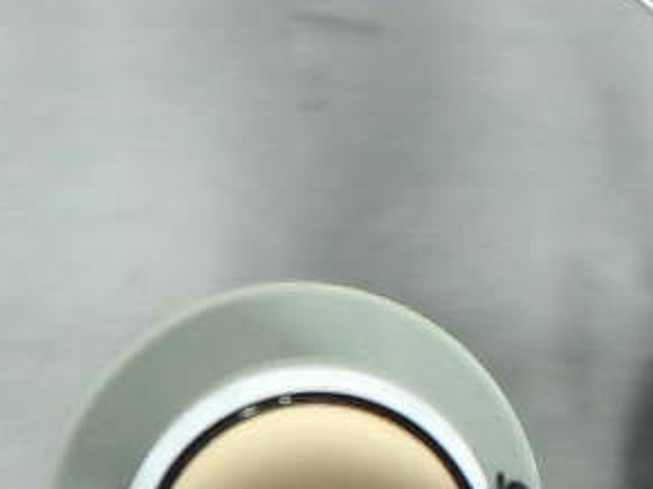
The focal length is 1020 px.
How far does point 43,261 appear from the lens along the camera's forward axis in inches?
14.53

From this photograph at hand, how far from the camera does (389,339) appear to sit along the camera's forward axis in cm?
13.7

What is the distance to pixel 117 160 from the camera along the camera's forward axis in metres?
0.377

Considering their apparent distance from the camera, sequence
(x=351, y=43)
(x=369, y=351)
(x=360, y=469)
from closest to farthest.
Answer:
(x=360, y=469), (x=369, y=351), (x=351, y=43)

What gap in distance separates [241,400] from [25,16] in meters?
0.311

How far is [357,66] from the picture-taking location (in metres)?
0.389

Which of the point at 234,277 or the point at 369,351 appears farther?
the point at 234,277

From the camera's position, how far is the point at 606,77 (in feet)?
1.294

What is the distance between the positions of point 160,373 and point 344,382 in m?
0.036

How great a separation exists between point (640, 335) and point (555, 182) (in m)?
0.065

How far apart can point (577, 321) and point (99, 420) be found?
275 mm

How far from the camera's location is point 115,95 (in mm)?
380

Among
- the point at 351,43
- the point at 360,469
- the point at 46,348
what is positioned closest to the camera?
the point at 360,469

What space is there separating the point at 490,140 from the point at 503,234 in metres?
0.036

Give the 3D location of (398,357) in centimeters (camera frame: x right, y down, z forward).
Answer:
(1.0, 1.5, 13.7)

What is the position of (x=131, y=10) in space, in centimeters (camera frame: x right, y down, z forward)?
(-7.3, -8.8, 38.6)

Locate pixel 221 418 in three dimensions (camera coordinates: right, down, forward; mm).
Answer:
(-11, 18, 106)

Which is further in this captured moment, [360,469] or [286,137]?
[286,137]

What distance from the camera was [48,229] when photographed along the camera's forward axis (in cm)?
37.1

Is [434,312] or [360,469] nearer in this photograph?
[360,469]

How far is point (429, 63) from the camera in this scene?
0.391 metres

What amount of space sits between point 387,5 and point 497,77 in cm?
5.0

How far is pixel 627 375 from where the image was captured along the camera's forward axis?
0.378 m
